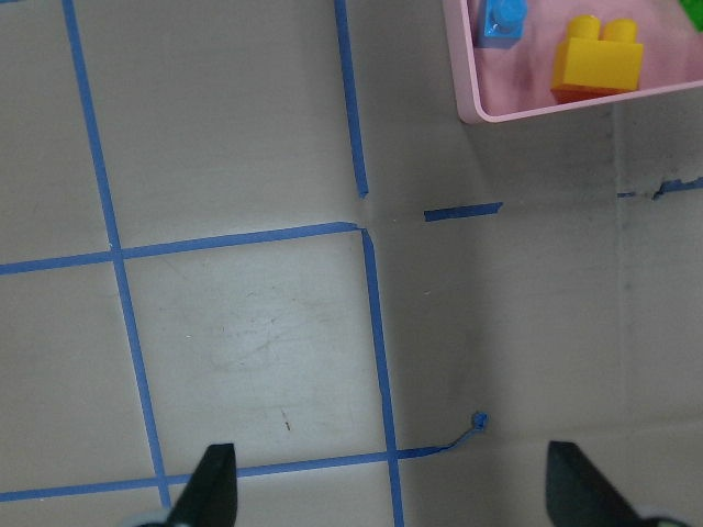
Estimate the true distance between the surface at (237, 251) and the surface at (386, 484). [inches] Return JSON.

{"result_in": 11.2}

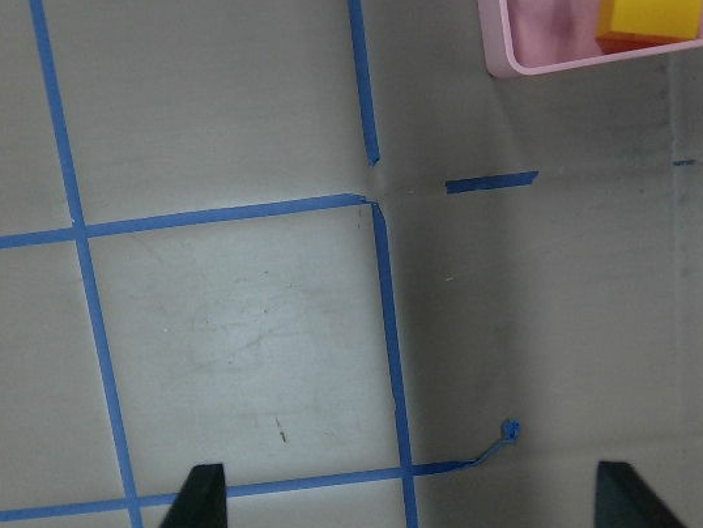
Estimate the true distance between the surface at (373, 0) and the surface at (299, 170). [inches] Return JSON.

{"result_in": 5.5}

